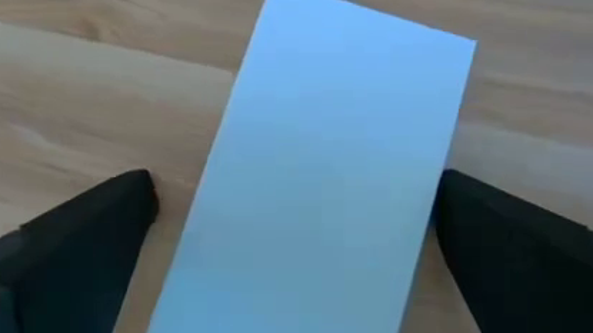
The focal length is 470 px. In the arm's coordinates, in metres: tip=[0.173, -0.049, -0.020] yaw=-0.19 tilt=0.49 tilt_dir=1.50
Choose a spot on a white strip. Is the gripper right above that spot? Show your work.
White strip: pixel (325, 186)
Spot straight below the gripper: (294, 191)
Gap right in the image ≈ 0.006 m
Gap up in the image ≈ 0.002 m
Image right, in the arm's axes = (cos(yaw), sin(yaw)) = (cos(-0.19), sin(-0.19)) = (0.982, -0.189)
Image up, in the arm's axes = (-sin(yaw), cos(yaw)) = (0.189, 0.982)
Move = gap right × image right + gap up × image up = 0.006 × (0.982, -0.189) + 0.002 × (0.189, 0.982) = (0.006, 0.001) m
Goal = tip + move = (0.173, -0.049) + (0.006, 0.001) = (0.179, -0.048) m
Distance to move = √(0.006² + 0.001²) = 0.006 m
Lined up (within 0.02 m)? 0.006 < 0.02, so yes
